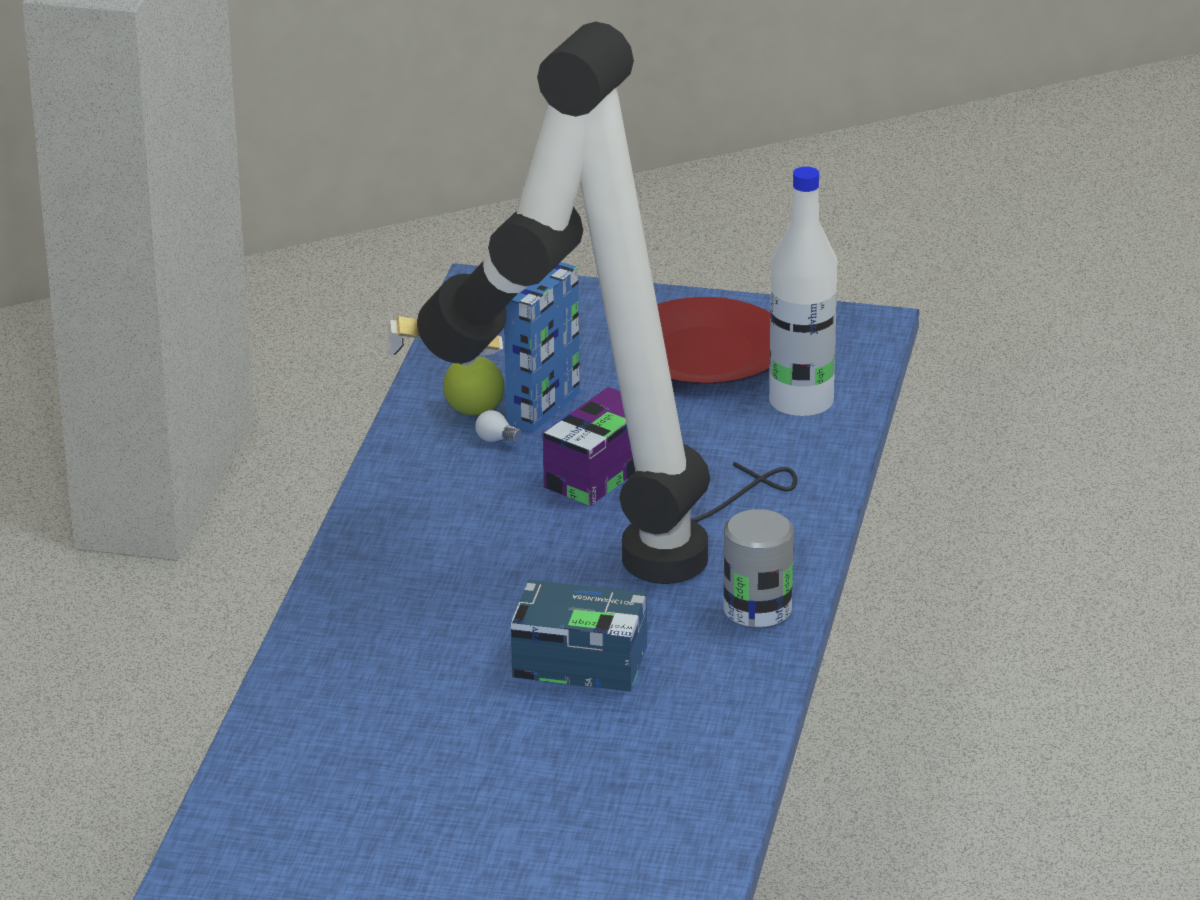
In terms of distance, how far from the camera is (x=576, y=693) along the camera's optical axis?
4148 millimetres

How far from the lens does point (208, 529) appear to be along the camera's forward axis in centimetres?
612.8

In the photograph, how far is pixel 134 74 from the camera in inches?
220.95

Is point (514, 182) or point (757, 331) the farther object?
point (514, 182)

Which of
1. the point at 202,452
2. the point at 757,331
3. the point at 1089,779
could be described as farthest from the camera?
the point at 202,452

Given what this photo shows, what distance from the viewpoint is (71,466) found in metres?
5.998

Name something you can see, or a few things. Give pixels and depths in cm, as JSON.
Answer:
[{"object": "box", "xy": [589, 450], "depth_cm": 441.8}, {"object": "can", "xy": [758, 568], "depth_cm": 420.2}]

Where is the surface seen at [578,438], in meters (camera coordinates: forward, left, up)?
(4.439, 0.024, 0.013)

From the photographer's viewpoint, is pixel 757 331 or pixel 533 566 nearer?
pixel 533 566

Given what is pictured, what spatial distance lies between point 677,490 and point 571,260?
2.609m

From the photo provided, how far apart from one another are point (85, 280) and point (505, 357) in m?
1.422

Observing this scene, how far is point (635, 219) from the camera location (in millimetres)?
4146

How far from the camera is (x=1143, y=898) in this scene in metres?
5.332

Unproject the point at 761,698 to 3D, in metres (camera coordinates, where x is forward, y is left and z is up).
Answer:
(4.138, -0.169, -0.260)

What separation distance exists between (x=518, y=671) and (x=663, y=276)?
268.5 cm

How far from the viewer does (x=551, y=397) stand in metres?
4.606

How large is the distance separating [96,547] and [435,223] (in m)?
1.154

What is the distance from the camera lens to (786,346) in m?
4.575
